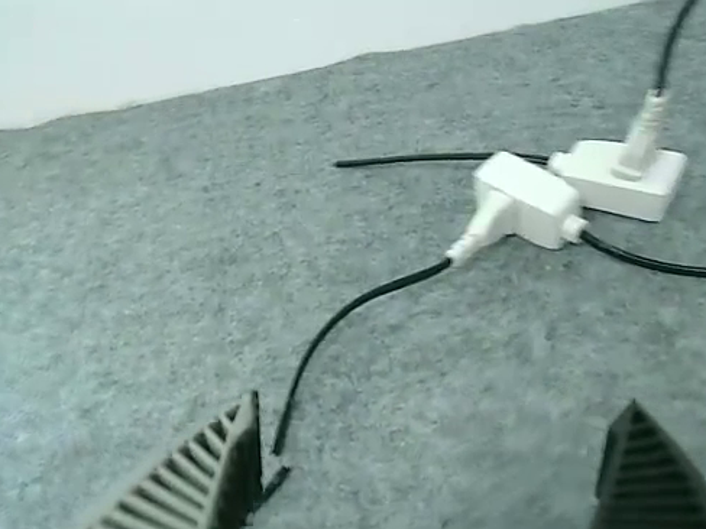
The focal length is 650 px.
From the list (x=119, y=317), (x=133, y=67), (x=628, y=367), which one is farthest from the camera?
(x=133, y=67)

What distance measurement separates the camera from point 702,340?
25.9 centimetres

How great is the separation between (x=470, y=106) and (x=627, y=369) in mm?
204

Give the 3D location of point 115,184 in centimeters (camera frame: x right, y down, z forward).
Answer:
(-16.3, -5.5, 44.7)

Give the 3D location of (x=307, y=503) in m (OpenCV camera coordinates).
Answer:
(-0.018, 0.094, 0.251)

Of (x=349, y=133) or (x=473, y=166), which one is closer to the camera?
(x=473, y=166)

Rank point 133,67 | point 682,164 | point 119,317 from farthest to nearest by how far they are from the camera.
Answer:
point 133,67 → point 119,317 → point 682,164

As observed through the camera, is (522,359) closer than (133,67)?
Yes

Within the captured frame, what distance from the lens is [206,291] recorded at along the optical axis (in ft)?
1.146

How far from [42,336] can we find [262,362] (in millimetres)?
140

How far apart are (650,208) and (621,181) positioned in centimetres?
1.8

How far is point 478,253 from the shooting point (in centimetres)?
32.0

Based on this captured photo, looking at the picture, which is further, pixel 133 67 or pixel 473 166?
pixel 133 67

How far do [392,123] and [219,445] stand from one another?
33.4 centimetres

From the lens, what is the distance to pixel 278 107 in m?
0.462

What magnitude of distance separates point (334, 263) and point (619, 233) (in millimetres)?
137

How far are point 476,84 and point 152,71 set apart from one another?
24.7 cm

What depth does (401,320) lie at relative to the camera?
30.2 cm

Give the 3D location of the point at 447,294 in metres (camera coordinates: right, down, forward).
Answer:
(0.044, 0.014, 0.307)

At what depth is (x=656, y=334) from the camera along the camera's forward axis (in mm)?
265

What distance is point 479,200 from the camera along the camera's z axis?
0.325m

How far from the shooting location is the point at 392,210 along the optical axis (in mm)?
357

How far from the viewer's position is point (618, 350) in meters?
0.265
